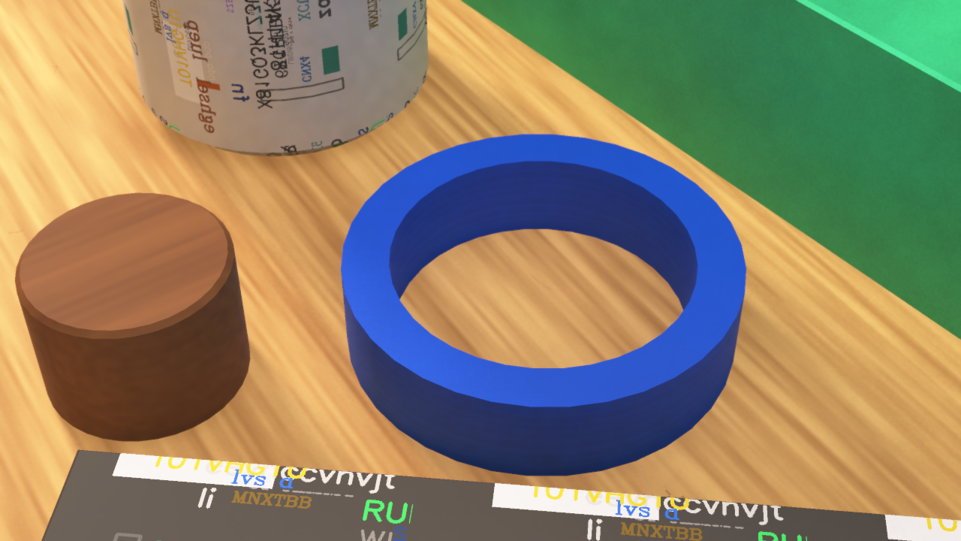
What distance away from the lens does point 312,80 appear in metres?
0.40

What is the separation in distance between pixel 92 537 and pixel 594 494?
96 mm

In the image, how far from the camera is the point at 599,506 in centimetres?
27.8

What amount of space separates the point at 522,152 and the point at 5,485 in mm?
155

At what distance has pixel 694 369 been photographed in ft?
1.09

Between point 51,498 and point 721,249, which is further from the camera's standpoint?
point 721,249

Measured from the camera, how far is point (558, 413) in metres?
0.32

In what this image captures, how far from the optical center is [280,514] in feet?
0.91

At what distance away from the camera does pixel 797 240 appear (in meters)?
0.40

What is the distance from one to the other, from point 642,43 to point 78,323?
185 millimetres

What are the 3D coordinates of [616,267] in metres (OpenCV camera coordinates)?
(0.037, -0.001, 0.389)

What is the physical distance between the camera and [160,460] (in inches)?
11.31

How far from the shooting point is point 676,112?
1.381 ft

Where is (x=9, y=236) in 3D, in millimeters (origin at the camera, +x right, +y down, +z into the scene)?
(-130, -9, 399)

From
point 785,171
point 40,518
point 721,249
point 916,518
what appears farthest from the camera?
point 785,171

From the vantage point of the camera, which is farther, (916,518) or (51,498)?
(51,498)

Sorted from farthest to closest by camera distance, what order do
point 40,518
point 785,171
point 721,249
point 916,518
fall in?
point 785,171 > point 721,249 > point 40,518 > point 916,518

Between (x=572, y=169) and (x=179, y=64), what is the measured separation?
114 millimetres

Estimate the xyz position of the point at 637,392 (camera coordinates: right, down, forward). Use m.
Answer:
(0.035, 0.027, 0.323)

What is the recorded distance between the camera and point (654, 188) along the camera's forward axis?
0.38 metres

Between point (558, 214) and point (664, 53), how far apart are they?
5.9 cm

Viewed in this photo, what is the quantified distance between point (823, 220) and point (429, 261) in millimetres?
107

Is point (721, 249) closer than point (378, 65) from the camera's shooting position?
Yes
